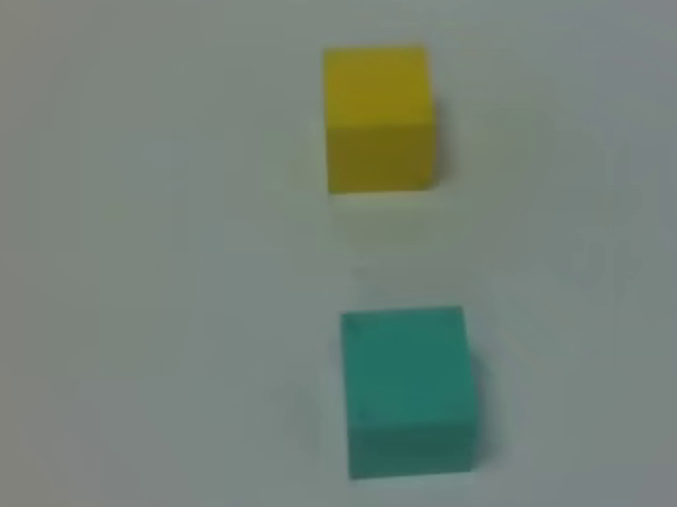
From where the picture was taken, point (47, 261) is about 419 mm away.
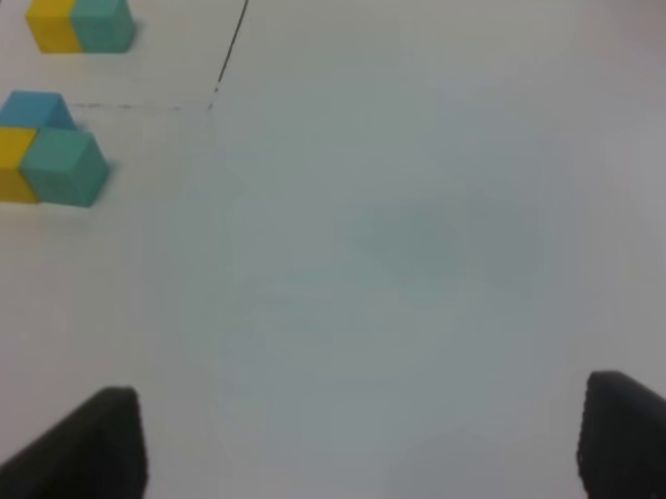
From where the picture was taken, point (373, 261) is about 425 mm away.
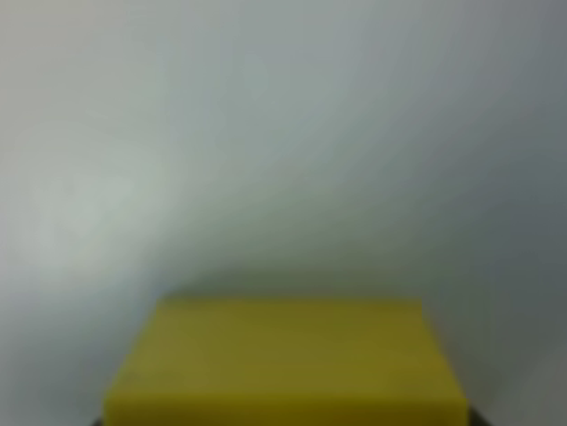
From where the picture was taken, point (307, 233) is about 119 mm away.
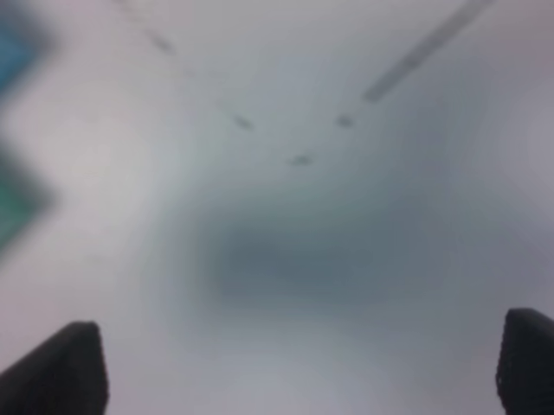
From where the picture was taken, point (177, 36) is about 181 mm away.
